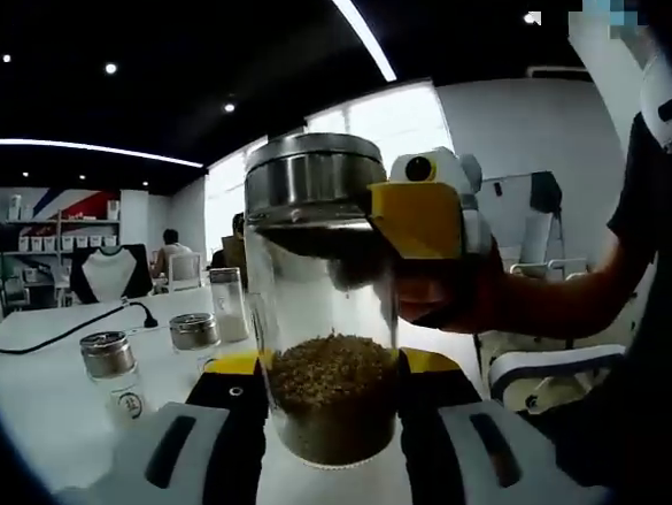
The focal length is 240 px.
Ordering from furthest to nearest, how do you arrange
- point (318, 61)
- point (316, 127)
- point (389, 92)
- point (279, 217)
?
1. point (316, 127)
2. point (389, 92)
3. point (318, 61)
4. point (279, 217)

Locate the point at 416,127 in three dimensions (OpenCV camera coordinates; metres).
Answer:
(0.929, -1.431, 2.404)

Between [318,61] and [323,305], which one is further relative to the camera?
[318,61]

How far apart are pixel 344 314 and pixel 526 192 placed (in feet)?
8.978

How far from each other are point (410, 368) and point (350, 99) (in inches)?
134.29

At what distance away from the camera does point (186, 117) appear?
2799mm

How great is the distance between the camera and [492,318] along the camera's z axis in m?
0.160

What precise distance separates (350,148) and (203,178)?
203.84 inches

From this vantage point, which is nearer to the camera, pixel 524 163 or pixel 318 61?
pixel 524 163

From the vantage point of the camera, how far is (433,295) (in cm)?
15.3

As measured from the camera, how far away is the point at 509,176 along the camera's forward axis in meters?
1.953

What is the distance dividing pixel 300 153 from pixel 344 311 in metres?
0.054

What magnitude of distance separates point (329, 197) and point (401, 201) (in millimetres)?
27

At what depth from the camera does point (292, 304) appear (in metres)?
0.079

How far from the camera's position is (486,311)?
0.159 metres

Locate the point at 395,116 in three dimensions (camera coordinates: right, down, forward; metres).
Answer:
(0.725, -1.627, 2.526)

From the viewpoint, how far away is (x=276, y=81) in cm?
250.9

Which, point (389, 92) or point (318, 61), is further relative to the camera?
point (389, 92)

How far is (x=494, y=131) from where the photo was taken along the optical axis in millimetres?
1954

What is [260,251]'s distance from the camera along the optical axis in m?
0.080

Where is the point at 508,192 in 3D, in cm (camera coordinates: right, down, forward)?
(177.6, -59.9, 197.2)

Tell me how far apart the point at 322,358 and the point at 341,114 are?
11.231 ft

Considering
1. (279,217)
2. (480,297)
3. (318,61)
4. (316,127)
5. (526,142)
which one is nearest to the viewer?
(279,217)
